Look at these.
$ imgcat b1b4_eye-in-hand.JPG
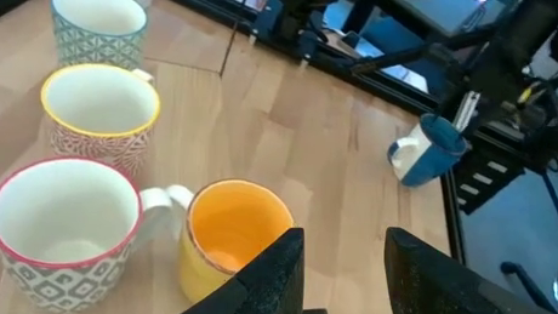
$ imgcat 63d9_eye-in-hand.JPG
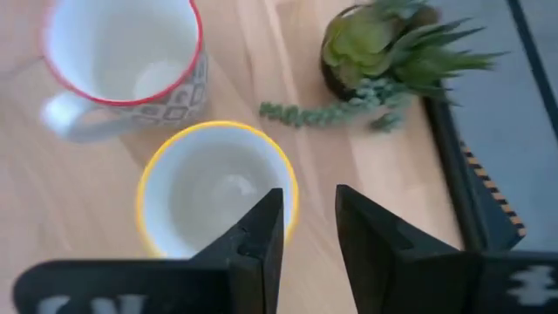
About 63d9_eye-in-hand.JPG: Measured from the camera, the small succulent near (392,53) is 25.1 centimetres away.
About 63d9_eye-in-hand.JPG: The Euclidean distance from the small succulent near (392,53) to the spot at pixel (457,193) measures 18.4 centimetres.
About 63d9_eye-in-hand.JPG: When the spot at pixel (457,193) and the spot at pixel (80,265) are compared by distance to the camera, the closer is the spot at pixel (80,265).
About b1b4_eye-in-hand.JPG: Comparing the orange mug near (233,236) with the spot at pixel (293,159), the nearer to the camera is the orange mug near (233,236).
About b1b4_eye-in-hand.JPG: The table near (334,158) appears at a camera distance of 63.7 centimetres.
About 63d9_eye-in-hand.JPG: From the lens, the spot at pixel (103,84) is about 16.7 centimetres away.
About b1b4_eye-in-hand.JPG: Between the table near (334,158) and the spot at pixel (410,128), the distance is 24.9 centimetres.
